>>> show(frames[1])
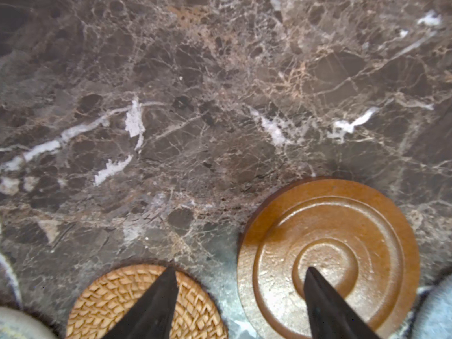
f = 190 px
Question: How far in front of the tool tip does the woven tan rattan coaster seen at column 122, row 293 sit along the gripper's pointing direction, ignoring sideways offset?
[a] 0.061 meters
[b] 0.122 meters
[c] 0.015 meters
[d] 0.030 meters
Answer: [c] 0.015 meters

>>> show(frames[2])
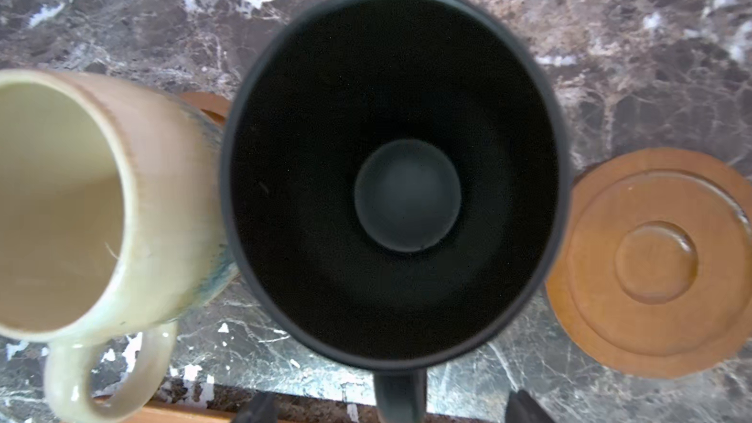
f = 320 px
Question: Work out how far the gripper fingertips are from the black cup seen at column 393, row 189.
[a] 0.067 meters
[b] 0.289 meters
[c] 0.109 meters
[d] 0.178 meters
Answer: [c] 0.109 meters

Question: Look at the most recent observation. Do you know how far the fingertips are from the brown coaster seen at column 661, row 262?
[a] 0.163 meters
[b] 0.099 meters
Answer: [a] 0.163 meters

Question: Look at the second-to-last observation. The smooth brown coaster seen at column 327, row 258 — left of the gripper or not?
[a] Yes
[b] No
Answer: [b] No

